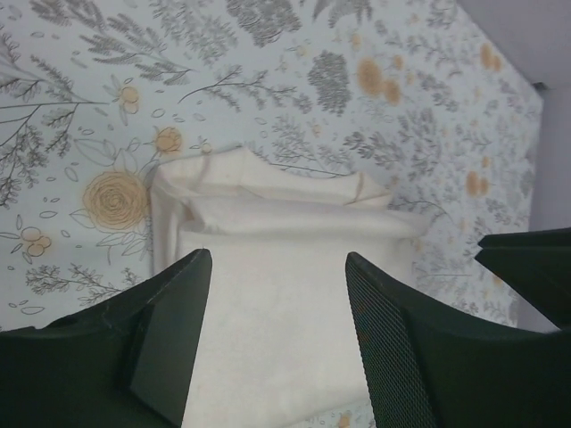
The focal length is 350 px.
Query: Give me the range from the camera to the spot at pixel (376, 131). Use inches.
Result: about 15.2 in
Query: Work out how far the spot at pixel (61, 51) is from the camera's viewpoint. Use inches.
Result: about 8.2 in
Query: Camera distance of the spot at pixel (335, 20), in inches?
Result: about 13.5 in
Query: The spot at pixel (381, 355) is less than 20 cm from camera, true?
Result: yep
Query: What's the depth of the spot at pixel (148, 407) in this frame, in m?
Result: about 0.084 m
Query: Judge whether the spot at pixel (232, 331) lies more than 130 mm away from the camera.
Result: yep
